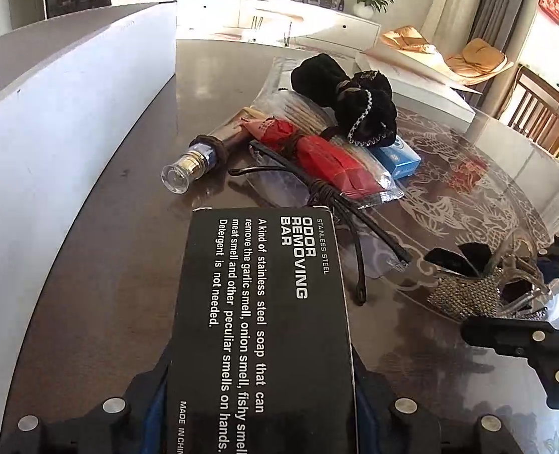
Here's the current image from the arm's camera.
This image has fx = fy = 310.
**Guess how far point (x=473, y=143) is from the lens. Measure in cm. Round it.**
39 centimeters

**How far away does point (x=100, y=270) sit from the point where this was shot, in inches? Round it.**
6 inches

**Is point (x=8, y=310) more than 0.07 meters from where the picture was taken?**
yes

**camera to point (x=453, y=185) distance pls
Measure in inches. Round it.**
11 inches

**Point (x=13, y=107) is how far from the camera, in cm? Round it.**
9 centimeters

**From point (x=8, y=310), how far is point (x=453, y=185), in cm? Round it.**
37 centimeters

